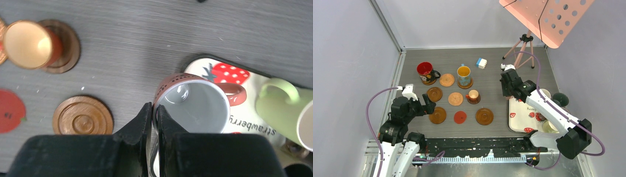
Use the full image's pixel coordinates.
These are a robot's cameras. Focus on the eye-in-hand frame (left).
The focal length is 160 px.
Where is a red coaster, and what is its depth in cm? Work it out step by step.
Position in the image: (9, 111)
Edges: (12, 92), (12, 129)
Size in the image = 129 - 92 = 37 px
Actual size ~ 7.1 cm
Depth = focal length * actual size / size in the image = 160 * 7.1 / 37 = 30.7 cm
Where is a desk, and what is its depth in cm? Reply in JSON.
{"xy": [147, 44], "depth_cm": 28.2}
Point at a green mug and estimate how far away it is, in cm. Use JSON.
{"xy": [284, 111], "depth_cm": 23.2}
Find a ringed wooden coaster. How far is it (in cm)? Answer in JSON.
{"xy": [83, 119], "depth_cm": 29.2}
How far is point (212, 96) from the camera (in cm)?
15.1
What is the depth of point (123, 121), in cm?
30.5
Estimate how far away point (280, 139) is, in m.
0.33
